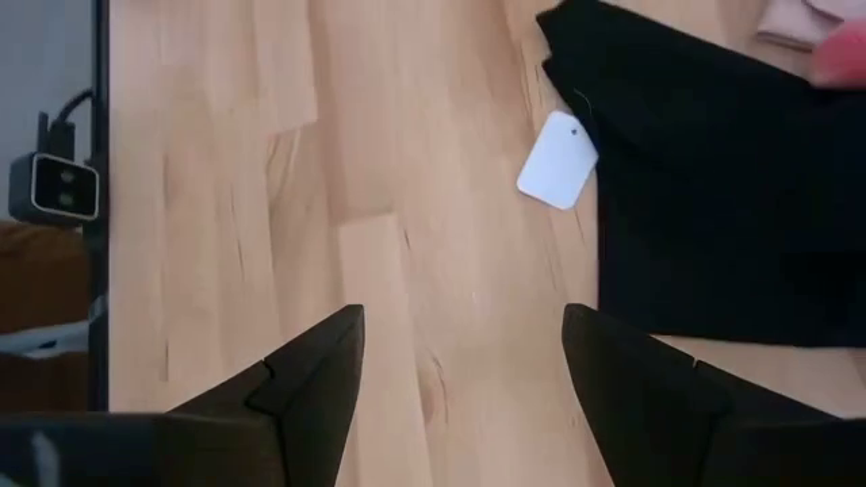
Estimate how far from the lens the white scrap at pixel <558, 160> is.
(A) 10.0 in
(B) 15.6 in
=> A
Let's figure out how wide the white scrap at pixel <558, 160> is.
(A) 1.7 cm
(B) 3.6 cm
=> B
